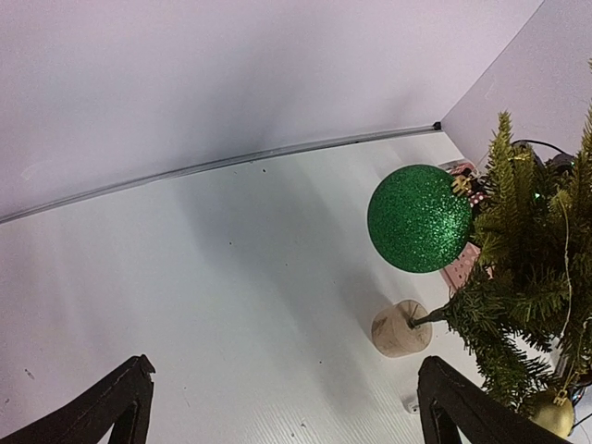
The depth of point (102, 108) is 0.288 metres.
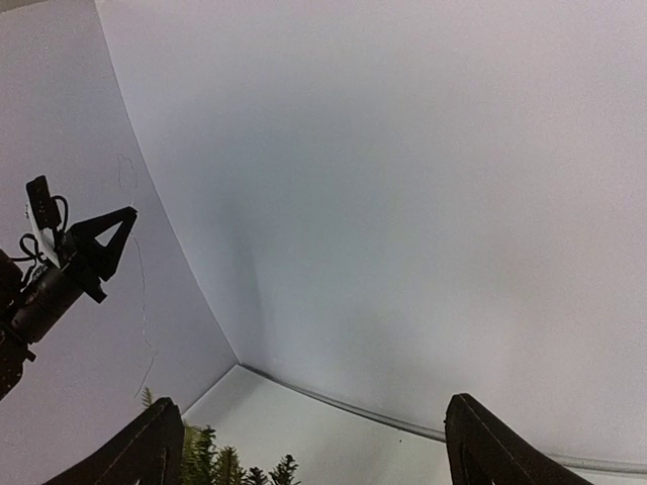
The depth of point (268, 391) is 0.743 metres.
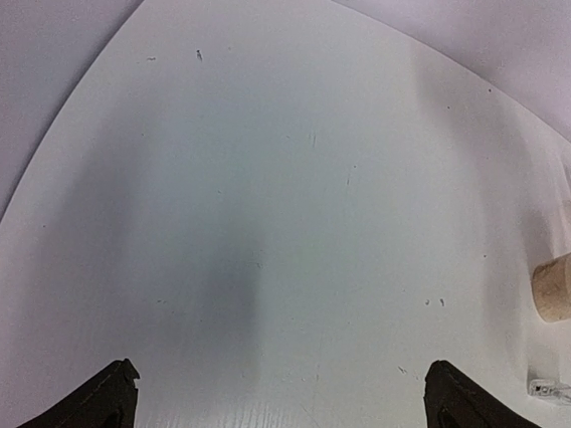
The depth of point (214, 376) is 0.202 metres.
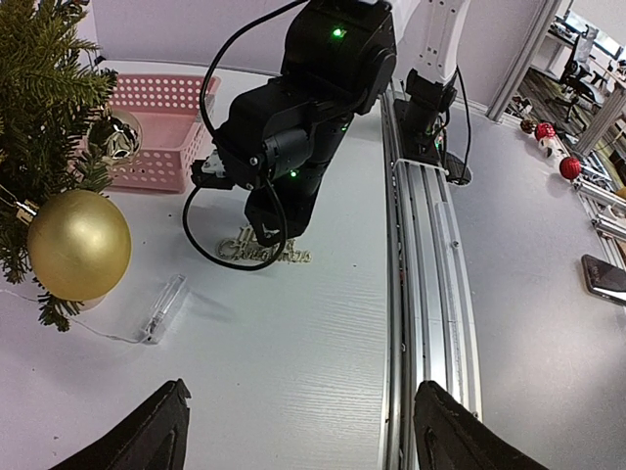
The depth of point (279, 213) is 0.304 metres.
